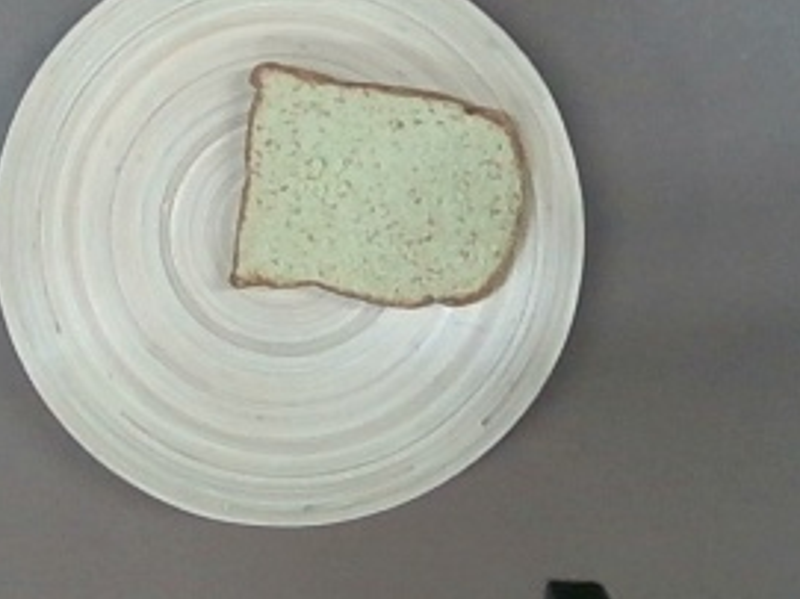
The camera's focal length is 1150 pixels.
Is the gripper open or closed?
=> I can't tell, because at most a small black part at the bottom edge could be the gripper.
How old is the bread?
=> Can't tell from the photo.
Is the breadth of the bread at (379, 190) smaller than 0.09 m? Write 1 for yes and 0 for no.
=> 0
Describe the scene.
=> A slice of pale bread with a brown crust lies on a round, whitish plate with concentric rings. The plate sits on a plain grey surface. A small part of something black shows at the bottom edge.
